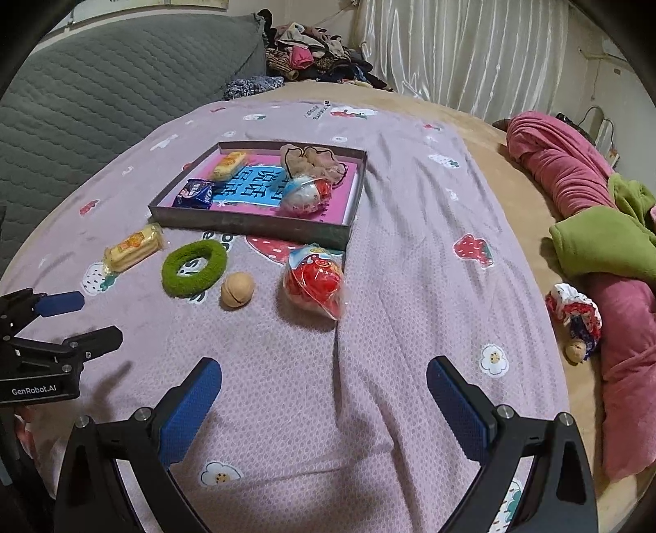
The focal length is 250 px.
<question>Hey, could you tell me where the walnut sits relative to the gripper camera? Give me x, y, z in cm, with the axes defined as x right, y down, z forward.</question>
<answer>(-7.8, 0.2, 21.3)</answer>
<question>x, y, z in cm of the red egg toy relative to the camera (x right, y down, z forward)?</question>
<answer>(-0.9, -0.4, 19.3)</answer>
